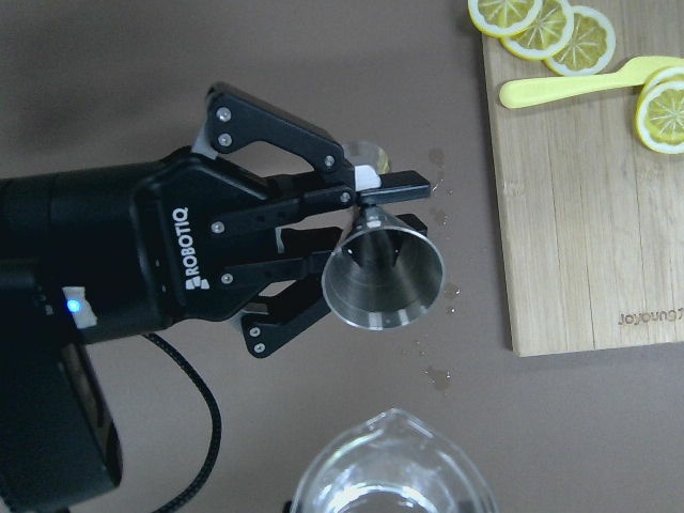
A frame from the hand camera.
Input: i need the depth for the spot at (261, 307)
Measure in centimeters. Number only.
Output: 24.8
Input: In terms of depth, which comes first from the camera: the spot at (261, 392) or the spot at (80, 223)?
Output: spot at (80, 223)
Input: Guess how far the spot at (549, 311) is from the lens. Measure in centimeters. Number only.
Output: 41.6
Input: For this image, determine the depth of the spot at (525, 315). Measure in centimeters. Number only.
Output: 41.8
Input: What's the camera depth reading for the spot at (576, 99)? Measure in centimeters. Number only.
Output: 40.3
